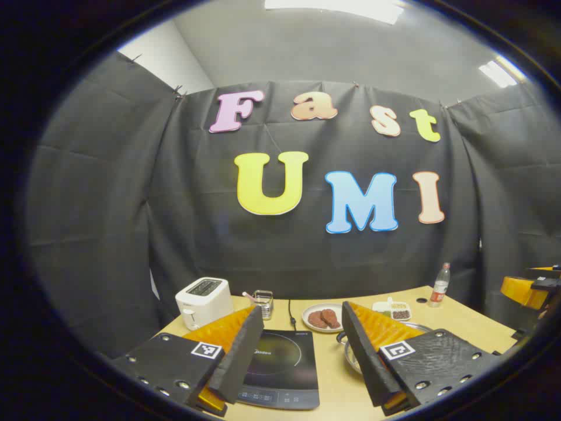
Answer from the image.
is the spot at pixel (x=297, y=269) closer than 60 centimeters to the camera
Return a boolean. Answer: False
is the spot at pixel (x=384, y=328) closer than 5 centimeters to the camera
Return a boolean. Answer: False
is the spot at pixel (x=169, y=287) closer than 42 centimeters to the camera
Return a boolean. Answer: False
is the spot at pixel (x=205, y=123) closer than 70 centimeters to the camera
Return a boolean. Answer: False
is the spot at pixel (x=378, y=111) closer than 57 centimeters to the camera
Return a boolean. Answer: False
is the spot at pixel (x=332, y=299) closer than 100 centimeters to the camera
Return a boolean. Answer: True
